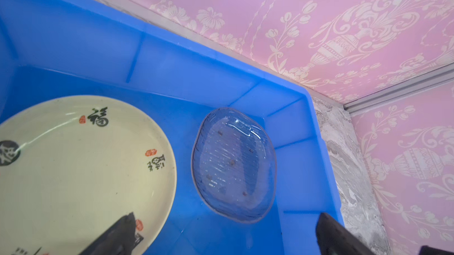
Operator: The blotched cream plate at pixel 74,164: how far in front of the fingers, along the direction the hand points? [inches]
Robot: Close to 2.9 inches.
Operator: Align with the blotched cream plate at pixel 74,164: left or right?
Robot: Looks like left.
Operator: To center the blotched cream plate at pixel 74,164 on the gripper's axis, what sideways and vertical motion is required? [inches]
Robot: It's 5.5 inches left and 1.0 inches down.
